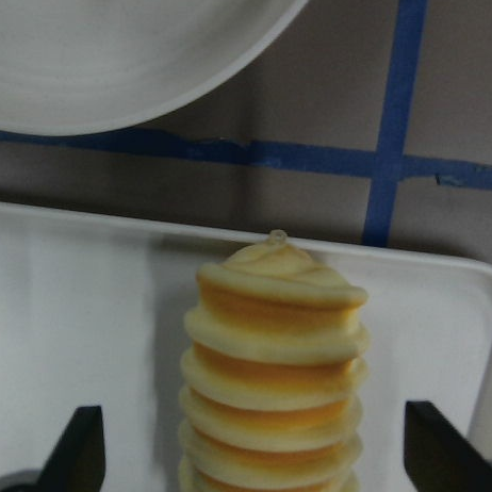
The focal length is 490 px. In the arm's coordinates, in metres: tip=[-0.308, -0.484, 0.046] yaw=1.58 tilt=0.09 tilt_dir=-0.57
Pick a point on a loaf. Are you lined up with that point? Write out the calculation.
Loaf: pixel (276, 364)
Going straight down, the gripper lands at: (251, 418)
Gap right in the image ≈ 0.008 m
Gap up in the image ≈ 0.019 m
Image right, in the arm's axes = (cos(yaw), sin(yaw)) = (cos(1.58), sin(1.58)) = (-0.009, 1.000)
Image up, in the arm's axes = (-sin(yaw), cos(yaw)) = (-1.000, -0.009)
Move = gap right × image right + gap up × image up = 0.008 × (-0.009, 1.000) + 0.019 × (-1.000, -0.009) = (-0.019, 0.008) m
Target = tip + move = (-0.308, -0.484) + (-0.019, 0.008) = (-0.327, -0.476) m
Length of the move = √((-0.019)² + 0.008²) = 0.021 m
Lined up (within 0.02 m)? 0.021 ≥ 0.02, so no
